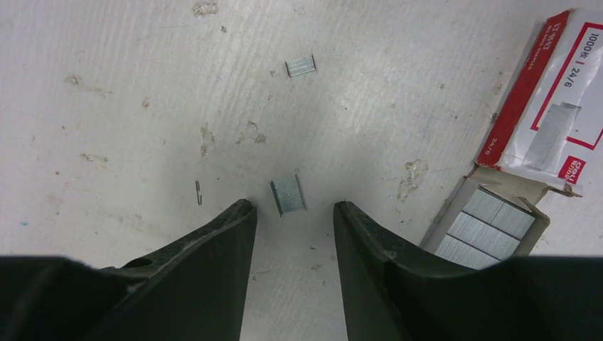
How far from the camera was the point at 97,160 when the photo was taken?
0.499ft

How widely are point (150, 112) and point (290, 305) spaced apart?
12.0 cm

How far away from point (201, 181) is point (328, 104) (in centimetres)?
7.2

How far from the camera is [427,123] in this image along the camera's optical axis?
143mm

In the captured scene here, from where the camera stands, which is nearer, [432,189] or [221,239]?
[221,239]

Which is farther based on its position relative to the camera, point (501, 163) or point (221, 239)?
point (501, 163)

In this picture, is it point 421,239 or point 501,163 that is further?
point 421,239

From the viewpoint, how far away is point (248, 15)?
0.138 meters

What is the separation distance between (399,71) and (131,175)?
13.8 centimetres

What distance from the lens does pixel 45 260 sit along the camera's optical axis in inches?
1.32

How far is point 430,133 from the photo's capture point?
14.4cm

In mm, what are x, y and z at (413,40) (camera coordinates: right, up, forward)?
(51, 58, 137)

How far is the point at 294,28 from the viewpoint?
0.138m

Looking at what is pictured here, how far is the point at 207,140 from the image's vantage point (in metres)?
0.148

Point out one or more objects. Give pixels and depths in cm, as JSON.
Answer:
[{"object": "white tabletop", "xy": [107, 85], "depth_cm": 14.5}, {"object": "tray", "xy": [491, 220], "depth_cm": 14.3}]

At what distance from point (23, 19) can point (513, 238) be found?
0.250m

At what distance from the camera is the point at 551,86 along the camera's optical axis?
0.121 meters

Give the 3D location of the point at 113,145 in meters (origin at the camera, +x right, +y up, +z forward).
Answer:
(-0.091, 0.012, 0.150)
